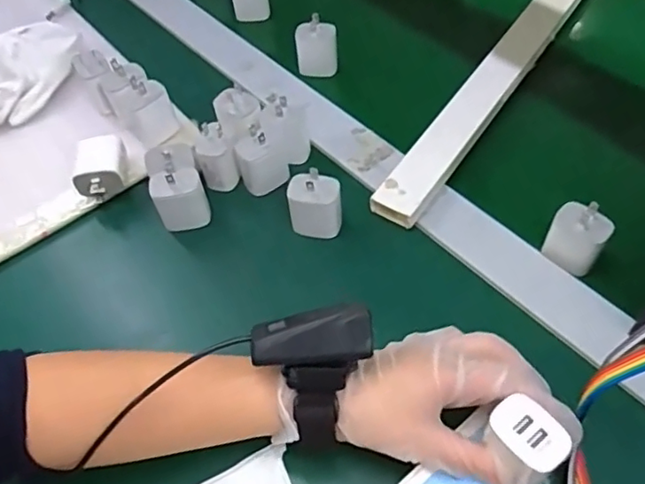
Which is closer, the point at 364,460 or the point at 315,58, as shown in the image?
the point at 364,460

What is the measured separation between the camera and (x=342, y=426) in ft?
1.137

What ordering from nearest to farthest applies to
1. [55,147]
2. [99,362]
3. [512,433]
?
[512,433], [99,362], [55,147]

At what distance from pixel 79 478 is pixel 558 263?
0.386 metres

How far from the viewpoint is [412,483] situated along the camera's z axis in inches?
13.72

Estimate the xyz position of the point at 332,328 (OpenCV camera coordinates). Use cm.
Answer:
(0.6, 5.0, 33.5)

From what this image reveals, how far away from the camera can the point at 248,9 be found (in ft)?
2.299

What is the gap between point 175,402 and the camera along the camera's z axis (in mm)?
340

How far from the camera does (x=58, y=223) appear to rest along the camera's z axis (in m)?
0.514

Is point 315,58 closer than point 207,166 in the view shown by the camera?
No

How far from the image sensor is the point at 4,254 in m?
0.496

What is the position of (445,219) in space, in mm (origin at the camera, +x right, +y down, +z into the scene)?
(106, -19, 503)

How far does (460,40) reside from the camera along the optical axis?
2.503 feet

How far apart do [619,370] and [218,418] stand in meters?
0.234

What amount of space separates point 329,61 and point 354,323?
0.367 meters

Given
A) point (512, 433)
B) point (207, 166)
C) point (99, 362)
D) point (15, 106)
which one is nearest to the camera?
point (512, 433)

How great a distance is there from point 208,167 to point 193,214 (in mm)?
45

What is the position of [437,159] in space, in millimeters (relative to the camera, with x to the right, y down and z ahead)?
(101, -73, 515)

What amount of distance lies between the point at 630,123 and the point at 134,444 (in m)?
0.712

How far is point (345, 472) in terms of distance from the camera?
1.265 feet

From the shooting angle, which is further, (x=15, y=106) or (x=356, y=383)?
(x=15, y=106)

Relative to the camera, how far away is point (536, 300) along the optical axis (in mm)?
453

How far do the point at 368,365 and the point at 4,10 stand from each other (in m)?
0.643
